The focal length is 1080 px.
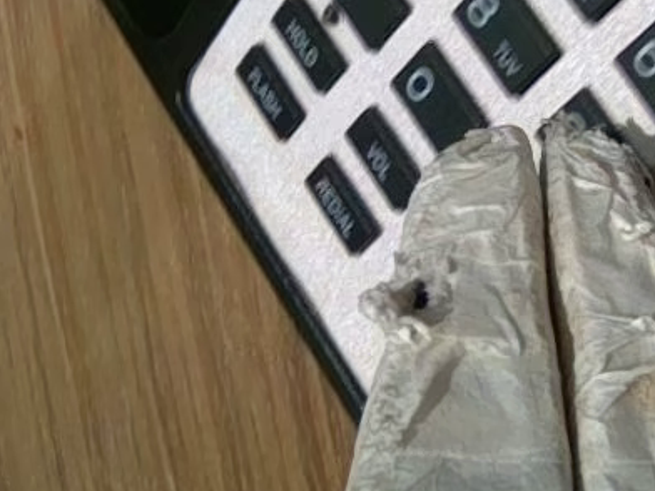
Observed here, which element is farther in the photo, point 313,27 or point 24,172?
point 24,172

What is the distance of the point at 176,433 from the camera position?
0.847ft

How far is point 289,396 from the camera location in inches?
9.12

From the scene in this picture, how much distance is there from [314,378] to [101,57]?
3.60 inches

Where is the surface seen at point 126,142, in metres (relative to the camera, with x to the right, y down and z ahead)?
(-0.046, -0.023, 0.254)

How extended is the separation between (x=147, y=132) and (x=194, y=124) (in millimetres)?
58

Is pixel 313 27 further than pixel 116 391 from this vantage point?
No

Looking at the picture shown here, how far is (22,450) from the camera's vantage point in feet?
0.973

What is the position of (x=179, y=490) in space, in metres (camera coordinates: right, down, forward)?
(-0.035, 0.058, 0.260)

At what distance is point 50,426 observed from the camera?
288mm

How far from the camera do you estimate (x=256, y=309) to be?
0.771 feet

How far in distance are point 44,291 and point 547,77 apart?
0.179 m

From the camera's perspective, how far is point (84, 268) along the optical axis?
270mm

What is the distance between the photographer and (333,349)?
18.2 cm

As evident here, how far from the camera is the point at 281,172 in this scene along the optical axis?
0.590ft

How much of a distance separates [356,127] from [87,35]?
0.116m

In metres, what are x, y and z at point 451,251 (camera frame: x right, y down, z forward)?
(0.012, 0.001, 0.102)

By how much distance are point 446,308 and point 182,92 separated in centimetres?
11.1

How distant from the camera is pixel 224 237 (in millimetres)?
238

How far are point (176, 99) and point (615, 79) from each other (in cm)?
9.1
